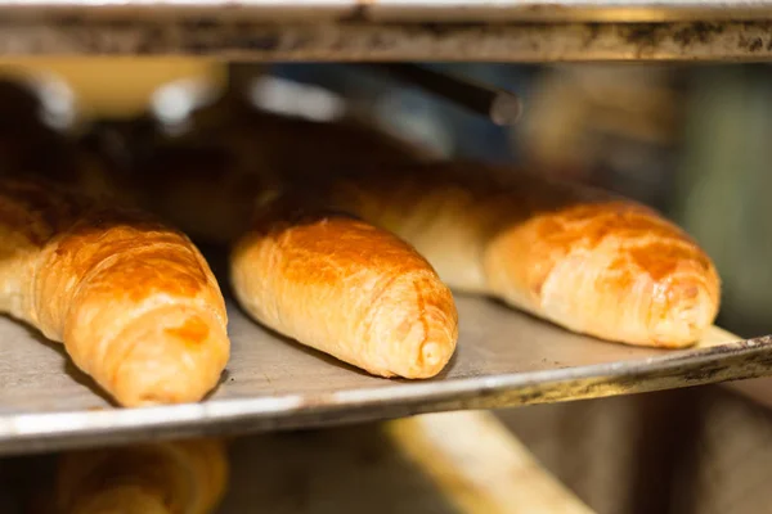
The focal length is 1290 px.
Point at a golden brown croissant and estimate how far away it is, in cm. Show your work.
Location: (543, 248)
Edge pixels: (296, 175), (717, 306)
Span in the image = √((717 − 296)² + (306 − 175)²) = 441 px
Physical span ≈ 13.0 cm
Distance from the camera = focal length × physical span / span in the image = 1290 × 13.0 / 441 = 38.0 cm
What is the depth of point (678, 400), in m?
0.457
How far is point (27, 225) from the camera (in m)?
0.366
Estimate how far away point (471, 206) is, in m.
0.407
